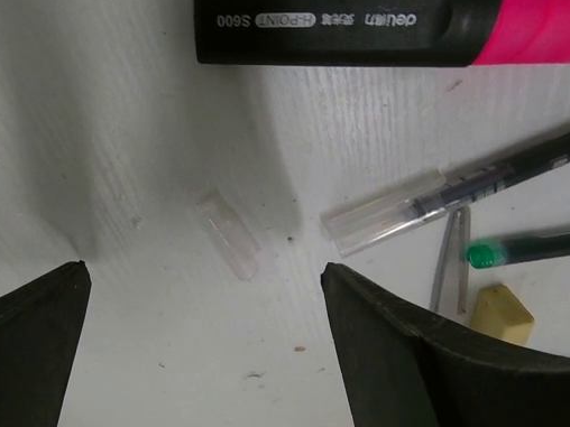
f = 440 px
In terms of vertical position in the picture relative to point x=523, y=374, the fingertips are further up.
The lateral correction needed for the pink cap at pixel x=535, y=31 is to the right.
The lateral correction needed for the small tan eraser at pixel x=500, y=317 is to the right.
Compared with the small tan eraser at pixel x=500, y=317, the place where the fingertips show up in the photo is higher.
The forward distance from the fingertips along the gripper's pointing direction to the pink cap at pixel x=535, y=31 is 22 mm.
